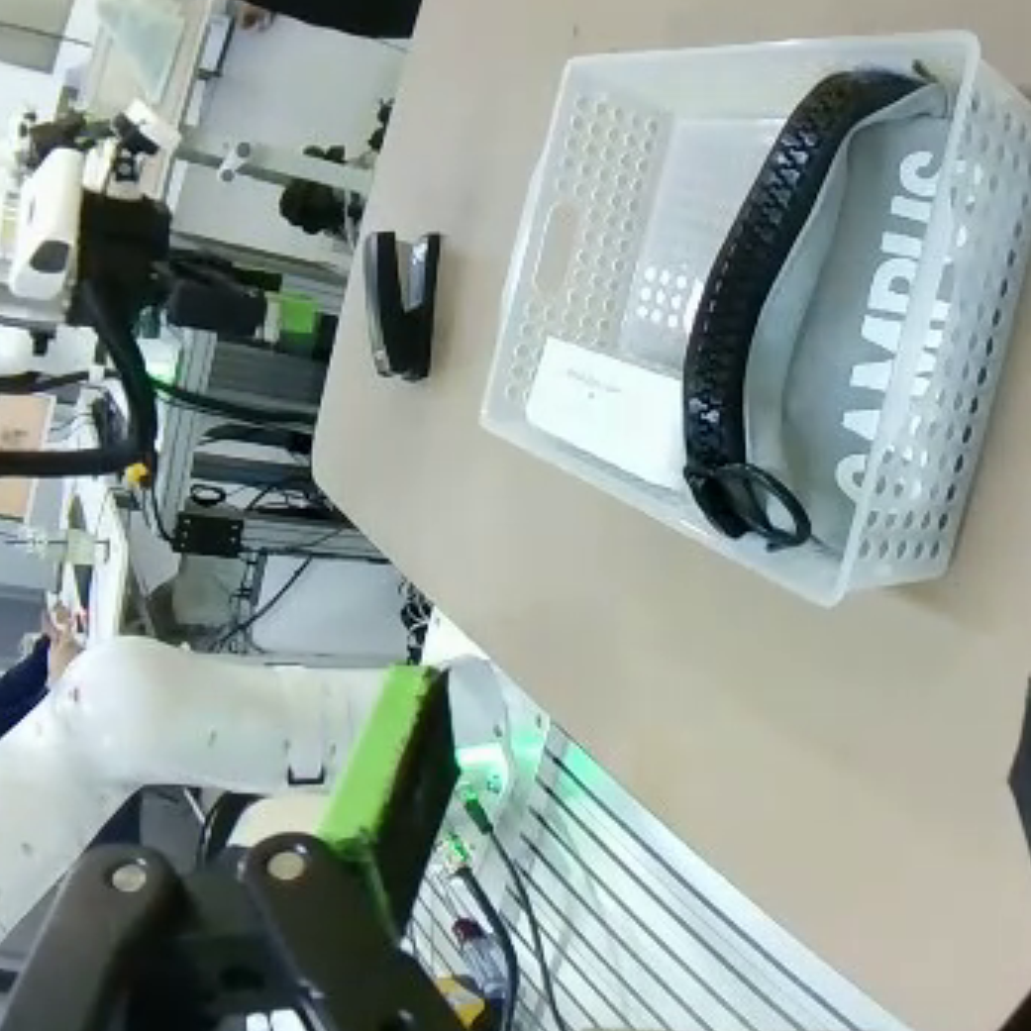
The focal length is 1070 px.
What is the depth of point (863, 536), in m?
0.37
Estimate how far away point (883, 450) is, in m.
0.37
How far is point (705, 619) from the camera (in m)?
0.53
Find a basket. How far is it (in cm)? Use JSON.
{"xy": [566, 212], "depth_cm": 59.3}
